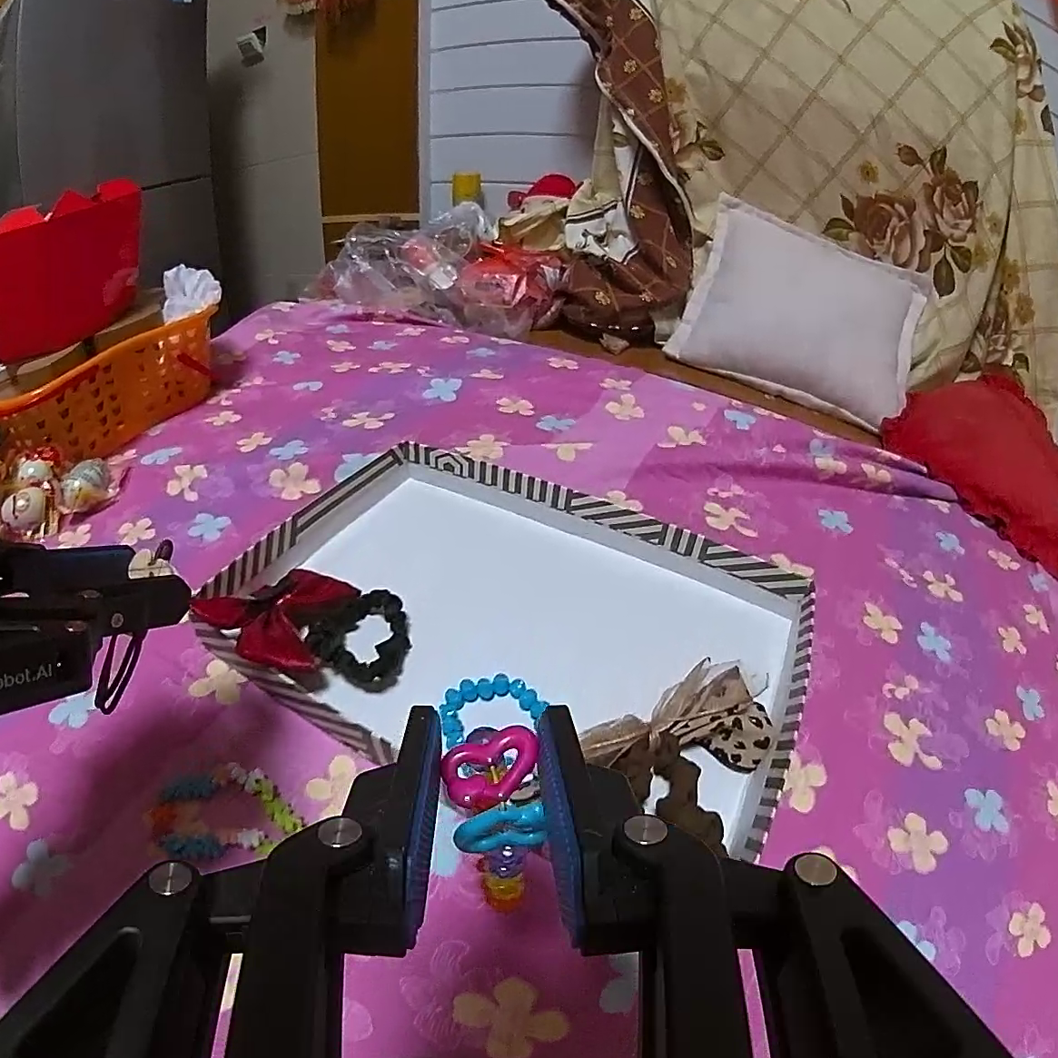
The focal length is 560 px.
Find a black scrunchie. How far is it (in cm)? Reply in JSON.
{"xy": [323, 636], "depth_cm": 30.3}
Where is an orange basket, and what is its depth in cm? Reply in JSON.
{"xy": [156, 373], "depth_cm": 53.6}
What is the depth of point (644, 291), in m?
0.790
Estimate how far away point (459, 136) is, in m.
0.981
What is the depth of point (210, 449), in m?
0.521
